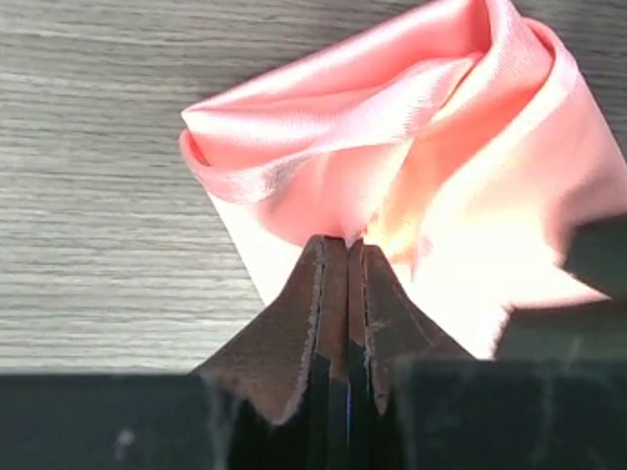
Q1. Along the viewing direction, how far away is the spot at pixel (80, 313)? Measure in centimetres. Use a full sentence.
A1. The spot at pixel (80, 313) sits 18.7 centimetres from the camera.

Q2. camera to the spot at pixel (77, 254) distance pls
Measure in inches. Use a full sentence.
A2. Along the camera's viewing axis, the spot at pixel (77, 254) is 7.0 inches out.

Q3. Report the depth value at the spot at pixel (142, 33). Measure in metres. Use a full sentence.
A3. The spot at pixel (142, 33) sits 0.154 metres from the camera.

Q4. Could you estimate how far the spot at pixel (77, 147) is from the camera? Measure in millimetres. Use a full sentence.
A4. The range from the camera to the spot at pixel (77, 147) is 165 millimetres.

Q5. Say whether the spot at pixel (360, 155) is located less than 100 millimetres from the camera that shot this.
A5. no

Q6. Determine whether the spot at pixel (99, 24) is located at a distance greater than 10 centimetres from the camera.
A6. yes

